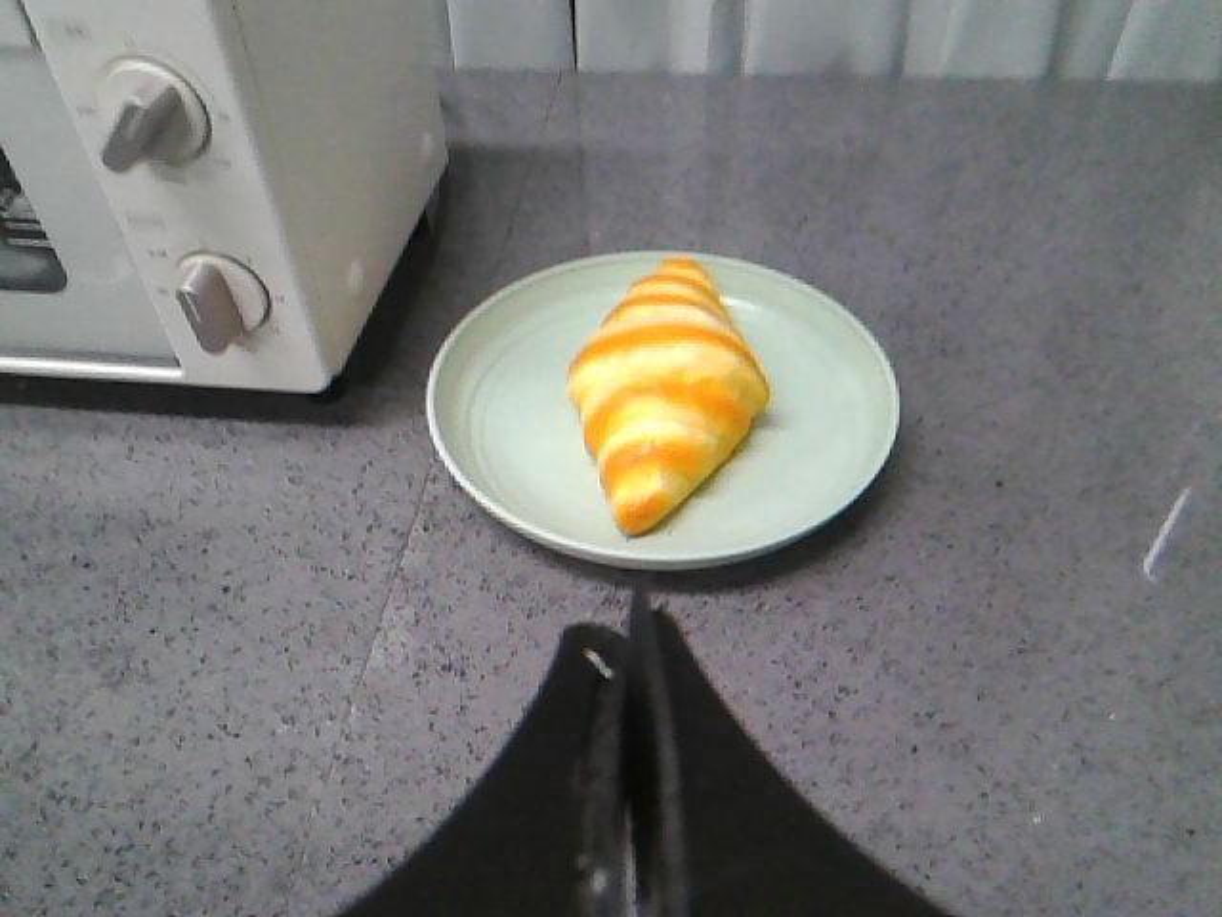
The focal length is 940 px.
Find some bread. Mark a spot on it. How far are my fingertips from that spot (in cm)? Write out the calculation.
Where the fingertips would meet: at (629, 694), depth ≈ 11.7 cm
Bread: at (669, 386), depth ≈ 36.7 cm
Forward = object depth - fingertip depth = 36.7 - 11.7 = 25.0 cm
Right of the fingertips ≈ 2.2 cm
Down from the fingertips ≈ -5.1 cm
Straight-line distance = √(forward² + right² + down²) = √(25.0² + 2.2² + (-5.1)²) = 25.6 cm
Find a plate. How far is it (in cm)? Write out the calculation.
Pixel: (503, 415)
Opposite edges: (428, 410), (898, 410)
Apparent size = 898 - 428 = 470 px
Actual size ≈ 19.1 cm
Depth = focal length × actual size / apparent size = 940 × 19.1 / 470 = 38.2 cm
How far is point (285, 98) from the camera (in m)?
0.334
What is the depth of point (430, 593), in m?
0.353
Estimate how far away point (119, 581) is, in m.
0.358
